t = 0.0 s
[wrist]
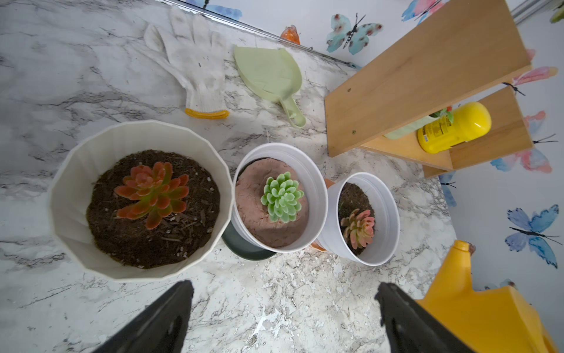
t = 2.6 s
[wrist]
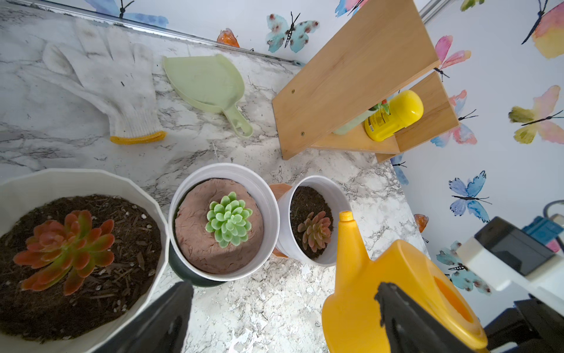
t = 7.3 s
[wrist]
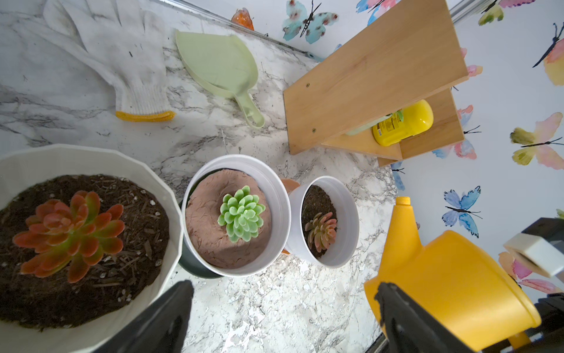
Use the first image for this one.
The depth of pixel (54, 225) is 145 millimeters.
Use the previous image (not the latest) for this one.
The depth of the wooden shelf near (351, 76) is 331 millimeters.
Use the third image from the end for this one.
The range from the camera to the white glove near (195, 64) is 356 millimeters.
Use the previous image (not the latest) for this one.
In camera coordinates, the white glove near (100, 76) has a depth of 305 millimeters.
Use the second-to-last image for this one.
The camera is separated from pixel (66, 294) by 162 millimeters.
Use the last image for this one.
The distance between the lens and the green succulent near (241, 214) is 230 millimeters.
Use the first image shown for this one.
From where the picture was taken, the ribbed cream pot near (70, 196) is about 167 millimeters away.
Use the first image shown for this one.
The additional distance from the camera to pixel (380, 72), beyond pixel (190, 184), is 142 millimeters.
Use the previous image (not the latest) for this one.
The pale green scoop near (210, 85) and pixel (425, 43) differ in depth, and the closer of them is pixel (425, 43).
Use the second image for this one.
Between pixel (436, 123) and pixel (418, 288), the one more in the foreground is pixel (418, 288).
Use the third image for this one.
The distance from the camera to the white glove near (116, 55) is 279 millimeters.
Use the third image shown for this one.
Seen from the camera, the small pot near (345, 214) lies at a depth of 356 millimeters.
